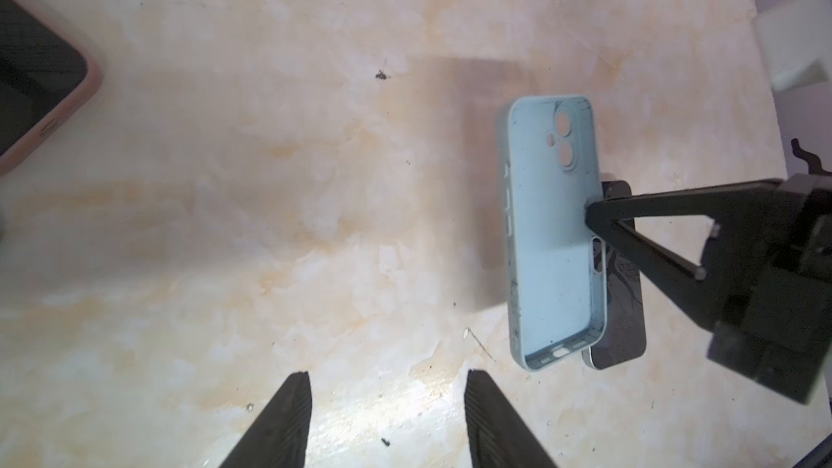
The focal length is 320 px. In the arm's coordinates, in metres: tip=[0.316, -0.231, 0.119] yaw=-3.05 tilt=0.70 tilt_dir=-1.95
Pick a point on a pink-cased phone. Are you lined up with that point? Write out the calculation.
Pink-cased phone: pixel (14, 154)
Where the gripper would land if lowered straight down: (320, 324)
Gap right in the image ≈ -0.143 m
Gap up in the image ≈ 0.080 m
Image right, in the arm's axes = (cos(yaw), sin(yaw)) = (cos(-3.05), sin(-3.05)) = (-0.996, -0.091)
Image up, in the arm's axes = (-sin(yaw), cos(yaw)) = (0.091, -0.996)
Move = gap right × image right + gap up × image up = -0.143 × (-0.996, -0.091) + 0.080 × (0.091, -0.996) = (0.150, -0.067) m
Target = tip + move = (0.316, -0.231) + (0.150, -0.067) = (0.466, -0.298) m
Distance to move = √(0.150² + (-0.067)²) = 0.164 m
Lined up (within 0.02 m)? 0.164 ≥ 0.02, so no
